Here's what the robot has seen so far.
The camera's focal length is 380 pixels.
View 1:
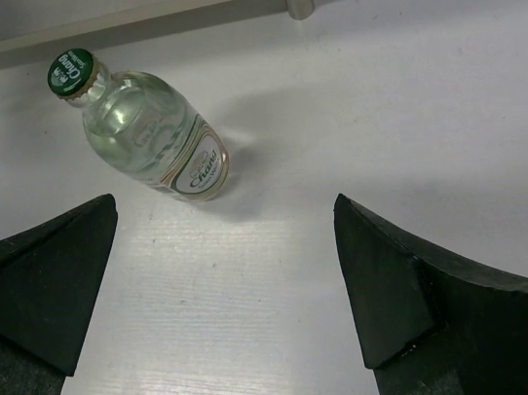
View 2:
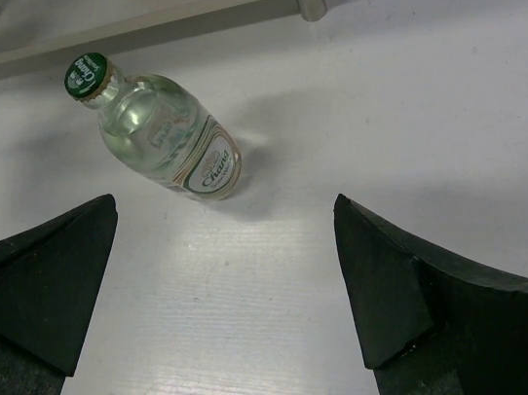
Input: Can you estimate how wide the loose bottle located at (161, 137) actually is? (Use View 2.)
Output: 6.0 centimetres
